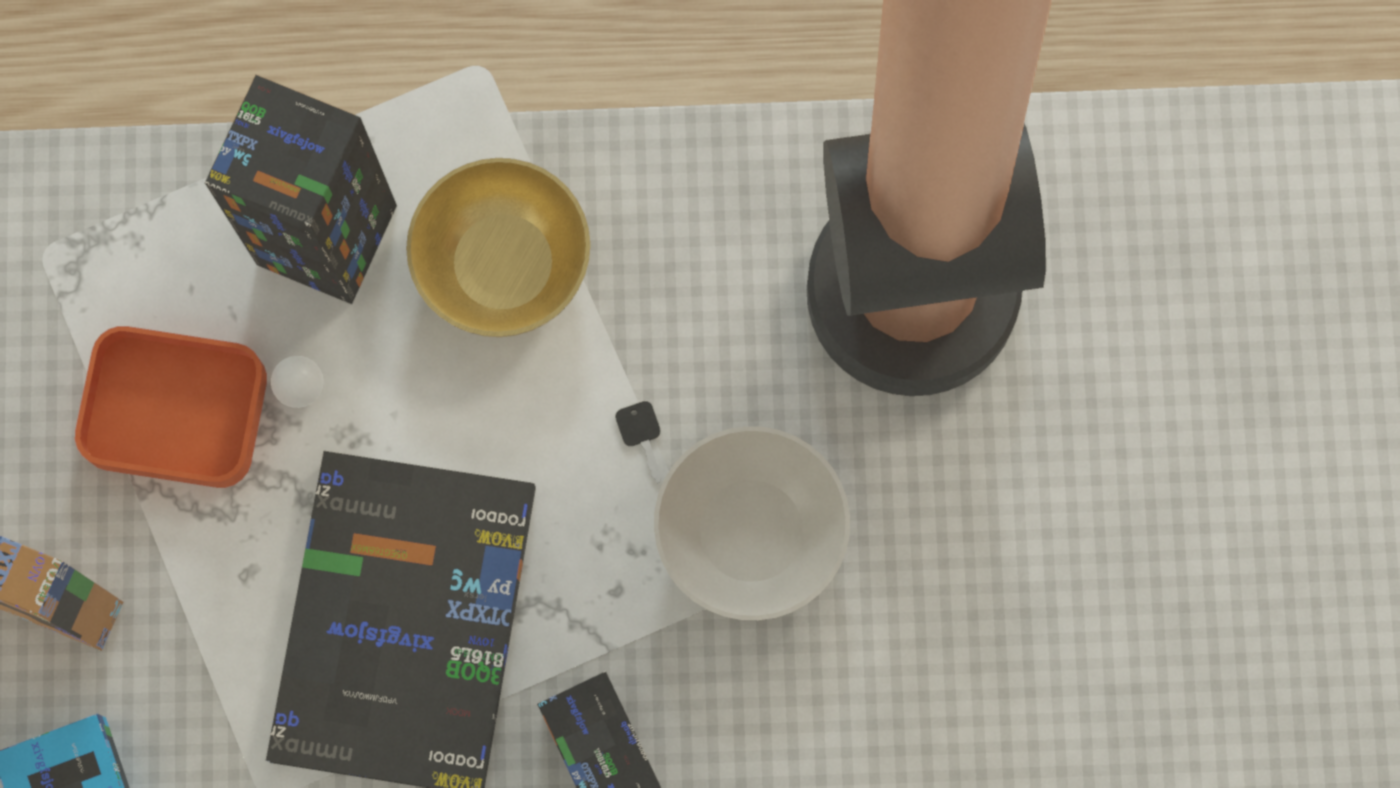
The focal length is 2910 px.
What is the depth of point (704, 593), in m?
1.84
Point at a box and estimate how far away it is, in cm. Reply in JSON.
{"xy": [303, 189], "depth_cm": 172.0}
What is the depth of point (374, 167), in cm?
181.5
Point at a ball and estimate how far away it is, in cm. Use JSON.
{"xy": [297, 381], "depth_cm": 186.4}
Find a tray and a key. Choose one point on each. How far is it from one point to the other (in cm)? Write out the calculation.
Tray: at (171, 406), depth ≈ 189.3 cm
Key: at (640, 430), depth ≈ 188.6 cm
Offset in the image plane ≈ 30.6 cm
Depth offset = 189.3 - 188.6 = 0.7 cm
Straight-line distance = √(offset in the image plane² + depth offset²) = √(30.6² + 0.7²) = 30.6 cm
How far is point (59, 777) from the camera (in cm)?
182.0
